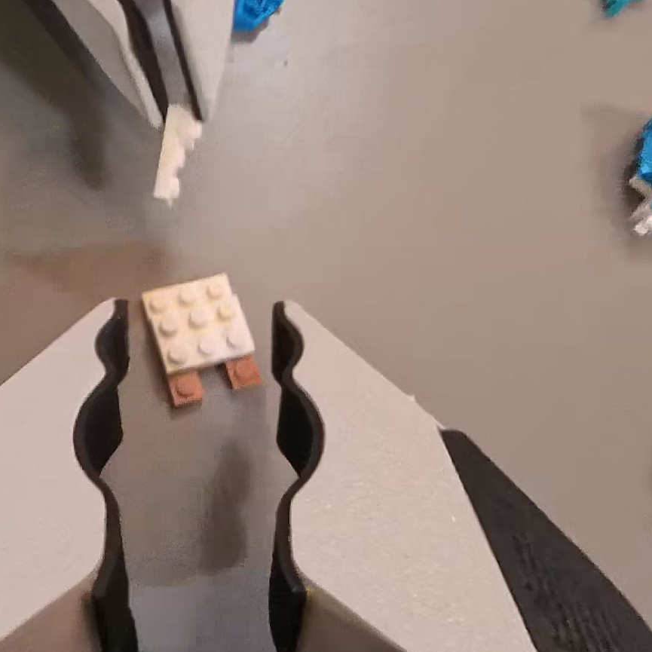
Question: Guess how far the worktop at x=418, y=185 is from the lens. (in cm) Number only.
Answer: 20.3

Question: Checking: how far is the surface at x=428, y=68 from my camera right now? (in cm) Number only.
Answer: 22.4

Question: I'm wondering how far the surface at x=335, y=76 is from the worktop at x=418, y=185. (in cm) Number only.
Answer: 4.7

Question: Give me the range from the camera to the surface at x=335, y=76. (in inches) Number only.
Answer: 8.3

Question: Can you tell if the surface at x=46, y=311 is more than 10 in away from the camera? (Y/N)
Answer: N

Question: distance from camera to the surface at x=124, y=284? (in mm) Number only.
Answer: 160

